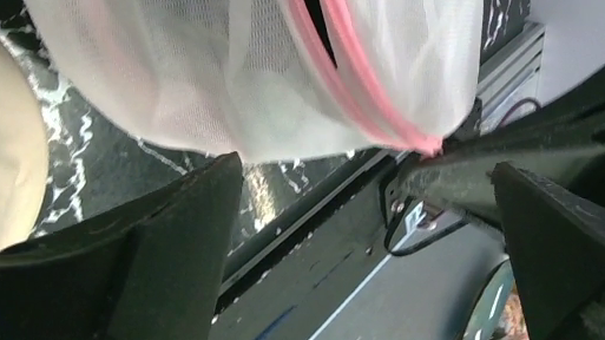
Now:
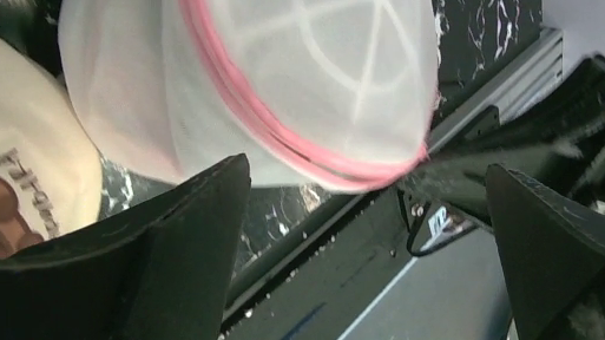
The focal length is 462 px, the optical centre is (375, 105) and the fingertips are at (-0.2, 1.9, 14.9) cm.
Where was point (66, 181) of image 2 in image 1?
[0, 169]
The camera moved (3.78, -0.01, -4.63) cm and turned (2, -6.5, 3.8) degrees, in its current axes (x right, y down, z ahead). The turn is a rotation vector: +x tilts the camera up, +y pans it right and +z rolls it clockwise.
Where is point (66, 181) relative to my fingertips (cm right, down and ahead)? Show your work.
Match in image 1: (0, 169)
Lens distortion: small
Corrected for the turn = (0, 169) rotated by (-2, 6.5, -3.8) degrees = (83, 201)
Shift in y = 201 − 181 = 20 px
Pixels from centre = 201 − 105 = 96 px
Depth = (focal length × move down − pixels from centre × move ahead) / shift = (462 × (-0.01) − 96 × (-4.63)) / 20 = (-4.62 − (-444.48)) / 20 = 439.86 / 20 = 22.0 cm
Right of the camera ≈ -15.0 cm
Down from the camera ≈ 3.6 cm
Offset = (right, down, depth) − fingertips = (-15.0, 3.6, 22.0) − (-0.2, 1.9, 14.9) = (-14.8, 1.7, 7.1) cm
Between the fingers? no
